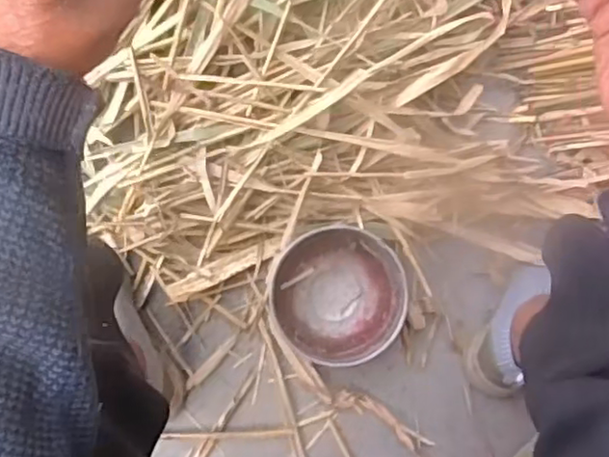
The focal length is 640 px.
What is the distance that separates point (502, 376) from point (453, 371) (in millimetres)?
97

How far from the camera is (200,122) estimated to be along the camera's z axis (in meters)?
0.718

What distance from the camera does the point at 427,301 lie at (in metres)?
0.819

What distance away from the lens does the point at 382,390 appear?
81.9cm

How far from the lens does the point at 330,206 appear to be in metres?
0.792

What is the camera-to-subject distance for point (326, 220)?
0.800 metres

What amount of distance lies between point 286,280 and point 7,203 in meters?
0.552

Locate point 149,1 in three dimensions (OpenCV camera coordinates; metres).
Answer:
(-0.169, -0.248, 0.701)

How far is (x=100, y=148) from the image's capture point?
2.535 feet

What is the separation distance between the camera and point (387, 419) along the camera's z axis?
0.822 meters

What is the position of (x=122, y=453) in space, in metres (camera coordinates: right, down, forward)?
(-0.113, 0.140, 0.399)

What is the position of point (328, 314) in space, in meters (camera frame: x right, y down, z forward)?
(0.030, 0.108, 0.807)

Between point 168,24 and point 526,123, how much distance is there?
467 mm

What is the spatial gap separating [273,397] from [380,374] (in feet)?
0.458

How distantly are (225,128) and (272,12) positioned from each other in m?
0.138

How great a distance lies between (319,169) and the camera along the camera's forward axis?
0.760 meters

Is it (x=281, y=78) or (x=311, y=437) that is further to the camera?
(x=311, y=437)

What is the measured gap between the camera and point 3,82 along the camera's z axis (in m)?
0.257

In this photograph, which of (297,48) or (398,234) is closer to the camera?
(297,48)

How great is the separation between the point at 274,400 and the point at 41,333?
0.581 m

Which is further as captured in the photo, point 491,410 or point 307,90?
point 491,410
